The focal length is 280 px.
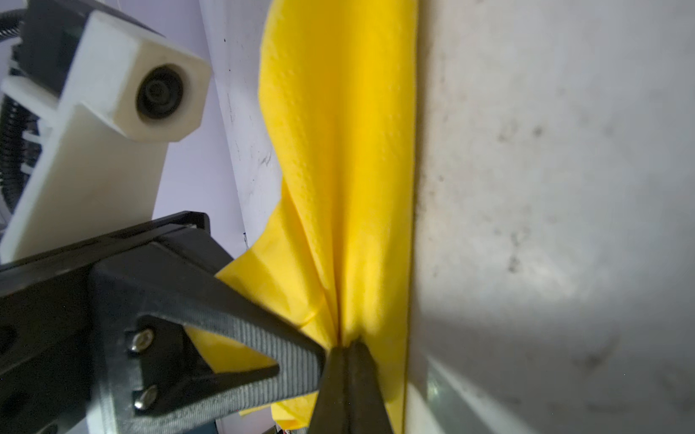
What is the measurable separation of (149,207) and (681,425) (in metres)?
0.164

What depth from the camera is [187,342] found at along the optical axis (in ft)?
0.394

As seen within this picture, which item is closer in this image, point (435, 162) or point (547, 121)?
point (547, 121)

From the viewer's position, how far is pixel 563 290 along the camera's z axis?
4.4 cm

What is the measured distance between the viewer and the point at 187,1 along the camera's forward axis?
48.4cm

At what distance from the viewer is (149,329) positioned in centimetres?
10.1

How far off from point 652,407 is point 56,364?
0.148 metres

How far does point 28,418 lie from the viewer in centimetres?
9.3

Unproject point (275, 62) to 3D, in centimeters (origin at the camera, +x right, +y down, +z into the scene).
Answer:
(-1.6, -3.2, 6.1)

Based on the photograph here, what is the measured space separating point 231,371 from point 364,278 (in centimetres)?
7.0

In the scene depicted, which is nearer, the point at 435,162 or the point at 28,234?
the point at 435,162

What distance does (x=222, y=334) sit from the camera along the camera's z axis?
0.320 ft

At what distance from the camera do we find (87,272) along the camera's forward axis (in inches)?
3.64

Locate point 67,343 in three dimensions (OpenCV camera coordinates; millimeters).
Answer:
(-93, 39, 97)

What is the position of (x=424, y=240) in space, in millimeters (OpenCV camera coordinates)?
(19, 5, 72)

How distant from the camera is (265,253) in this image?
9.6cm

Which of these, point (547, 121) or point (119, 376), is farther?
point (119, 376)

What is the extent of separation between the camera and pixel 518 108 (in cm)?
4.2

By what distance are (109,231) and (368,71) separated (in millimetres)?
124

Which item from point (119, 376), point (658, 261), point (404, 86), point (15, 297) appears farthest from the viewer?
point (119, 376)

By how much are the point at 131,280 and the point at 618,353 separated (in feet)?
0.389

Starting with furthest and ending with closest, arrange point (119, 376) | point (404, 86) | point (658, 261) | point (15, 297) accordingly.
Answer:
point (119, 376) → point (15, 297) → point (404, 86) → point (658, 261)
